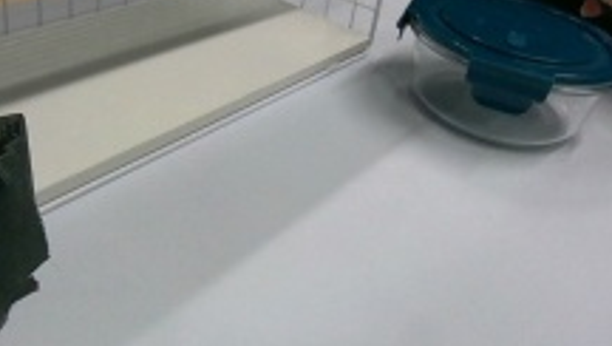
[request] Find the depth of pixel [52, 97]. [cm]
[reply] 35.4
[request] What's the z-distance of pixel [262, 171] from the camera? [cm]
[reply] 35.6
[request] Which of pixel [483, 341] and pixel [245, 174] is at the greater distance from the camera?
[reply] pixel [245, 174]
